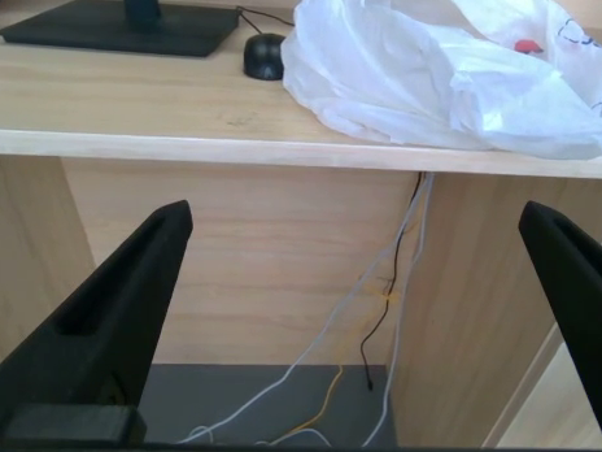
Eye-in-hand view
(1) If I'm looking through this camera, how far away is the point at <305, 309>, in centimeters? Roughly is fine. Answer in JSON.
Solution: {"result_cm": 107}
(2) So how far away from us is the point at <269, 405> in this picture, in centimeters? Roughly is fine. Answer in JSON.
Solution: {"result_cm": 111}
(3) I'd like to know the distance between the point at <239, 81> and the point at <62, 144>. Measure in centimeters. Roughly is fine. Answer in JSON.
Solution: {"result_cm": 17}
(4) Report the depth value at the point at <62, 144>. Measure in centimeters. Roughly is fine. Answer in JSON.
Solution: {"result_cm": 32}
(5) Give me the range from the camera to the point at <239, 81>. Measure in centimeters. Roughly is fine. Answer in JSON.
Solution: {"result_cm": 42}
